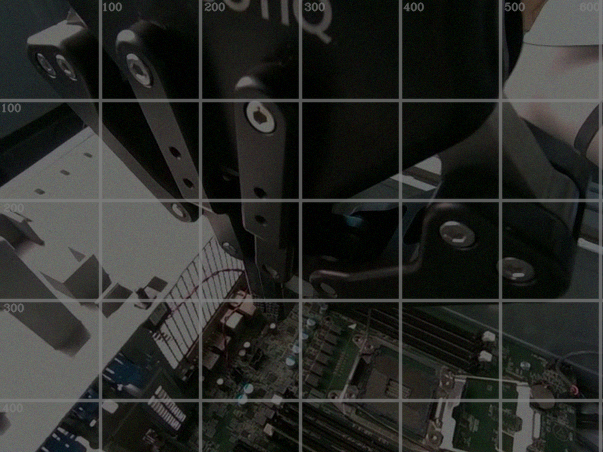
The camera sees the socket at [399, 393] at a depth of 31.5cm.
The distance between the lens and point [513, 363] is 33.7cm.
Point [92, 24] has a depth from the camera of 7.9cm.
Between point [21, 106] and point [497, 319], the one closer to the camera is point [497, 319].
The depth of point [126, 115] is 10.3cm.
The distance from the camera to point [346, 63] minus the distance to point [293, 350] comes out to -26.7cm.
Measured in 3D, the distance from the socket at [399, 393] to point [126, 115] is 30.3cm.
